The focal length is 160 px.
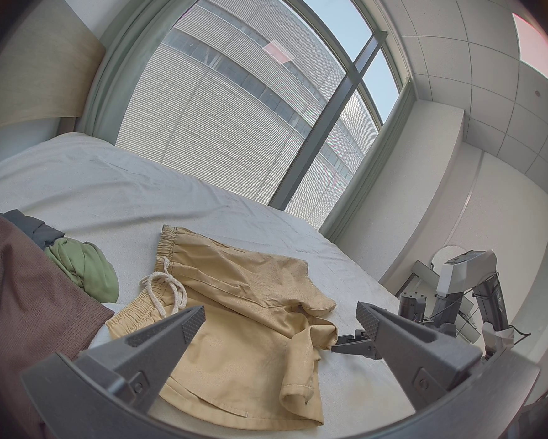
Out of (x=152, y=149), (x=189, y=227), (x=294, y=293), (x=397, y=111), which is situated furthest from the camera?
(x=397, y=111)

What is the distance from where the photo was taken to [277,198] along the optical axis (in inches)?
58.63

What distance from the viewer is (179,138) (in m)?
0.87

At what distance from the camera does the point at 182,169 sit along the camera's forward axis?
3.141ft

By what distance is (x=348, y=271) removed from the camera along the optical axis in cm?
83.0

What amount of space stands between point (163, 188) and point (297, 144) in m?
1.18

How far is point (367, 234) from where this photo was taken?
75.04 inches

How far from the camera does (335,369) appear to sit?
0.22 meters

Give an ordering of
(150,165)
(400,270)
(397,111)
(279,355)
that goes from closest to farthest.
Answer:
(279,355)
(150,165)
(397,111)
(400,270)

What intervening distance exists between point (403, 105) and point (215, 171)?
2551 millimetres

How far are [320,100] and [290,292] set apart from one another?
5.281 feet

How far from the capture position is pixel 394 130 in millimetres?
1683

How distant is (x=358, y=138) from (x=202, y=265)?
210.7cm

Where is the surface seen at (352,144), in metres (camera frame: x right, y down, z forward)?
(0.904, -0.881, 1.678)

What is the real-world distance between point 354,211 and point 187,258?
2.14m

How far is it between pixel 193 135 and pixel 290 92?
0.82m

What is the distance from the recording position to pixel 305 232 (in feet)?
3.69

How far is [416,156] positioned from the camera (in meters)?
1.63

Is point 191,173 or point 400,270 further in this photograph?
point 400,270

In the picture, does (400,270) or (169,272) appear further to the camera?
(400,270)

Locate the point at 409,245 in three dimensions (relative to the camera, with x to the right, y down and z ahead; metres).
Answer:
(1.929, 0.350, 1.851)

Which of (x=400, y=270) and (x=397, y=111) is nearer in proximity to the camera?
(x=397, y=111)

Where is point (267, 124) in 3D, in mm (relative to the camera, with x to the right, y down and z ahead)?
(-51, -729, 1141)
